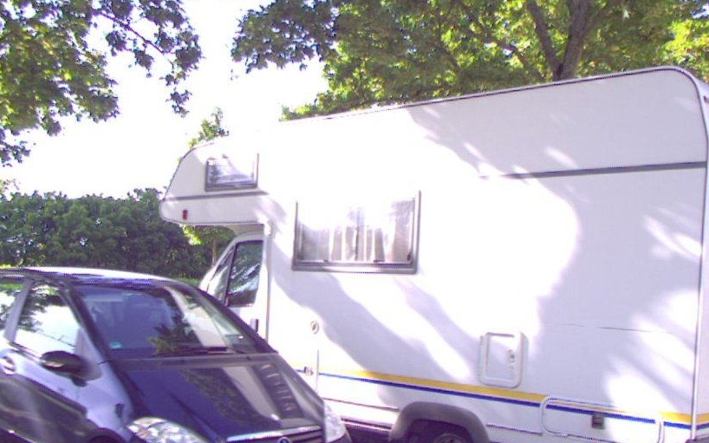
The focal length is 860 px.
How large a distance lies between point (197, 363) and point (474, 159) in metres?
2.52

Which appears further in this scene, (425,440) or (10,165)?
(10,165)

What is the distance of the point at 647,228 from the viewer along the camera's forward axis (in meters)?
5.61

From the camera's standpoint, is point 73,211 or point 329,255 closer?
point 329,255

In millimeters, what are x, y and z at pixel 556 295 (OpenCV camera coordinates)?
(1339, 486, 5949)

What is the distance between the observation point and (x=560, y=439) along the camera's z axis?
584 centimetres

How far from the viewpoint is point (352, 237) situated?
7258 mm

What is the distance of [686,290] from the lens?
543cm

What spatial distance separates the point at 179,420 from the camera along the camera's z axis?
4836mm

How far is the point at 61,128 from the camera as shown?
1720 cm

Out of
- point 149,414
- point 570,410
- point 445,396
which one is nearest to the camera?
point 149,414

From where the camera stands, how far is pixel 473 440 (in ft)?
21.2

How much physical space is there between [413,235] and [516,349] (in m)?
1.24

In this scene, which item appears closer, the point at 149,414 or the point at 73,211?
the point at 149,414

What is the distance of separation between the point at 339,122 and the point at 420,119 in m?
0.83

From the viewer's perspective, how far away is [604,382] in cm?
568

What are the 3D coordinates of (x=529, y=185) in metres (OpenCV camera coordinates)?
(1.18, -0.22, 6.13)

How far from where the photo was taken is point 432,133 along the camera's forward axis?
6675mm

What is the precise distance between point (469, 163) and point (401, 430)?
201 centimetres

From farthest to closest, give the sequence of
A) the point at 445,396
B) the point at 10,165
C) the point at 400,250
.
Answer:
the point at 10,165 > the point at 400,250 > the point at 445,396

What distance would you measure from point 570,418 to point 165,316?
10.5ft

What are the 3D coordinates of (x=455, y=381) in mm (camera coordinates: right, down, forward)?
(738, 1138, 6399)

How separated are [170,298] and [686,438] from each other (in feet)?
12.9
